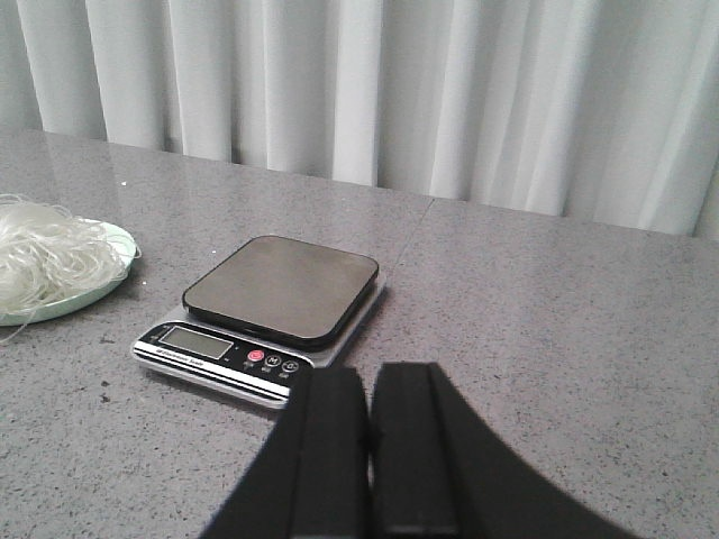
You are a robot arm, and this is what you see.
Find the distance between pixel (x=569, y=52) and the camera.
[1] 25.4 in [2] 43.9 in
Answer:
1
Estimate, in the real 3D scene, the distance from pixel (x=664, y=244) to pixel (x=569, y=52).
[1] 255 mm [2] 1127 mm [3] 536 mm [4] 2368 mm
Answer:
1
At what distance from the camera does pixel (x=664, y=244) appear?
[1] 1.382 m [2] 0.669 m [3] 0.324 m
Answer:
2
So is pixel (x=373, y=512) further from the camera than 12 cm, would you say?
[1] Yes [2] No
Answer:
2
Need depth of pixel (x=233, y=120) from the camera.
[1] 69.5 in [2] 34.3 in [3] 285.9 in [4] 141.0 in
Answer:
2
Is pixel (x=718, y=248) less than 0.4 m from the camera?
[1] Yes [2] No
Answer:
2
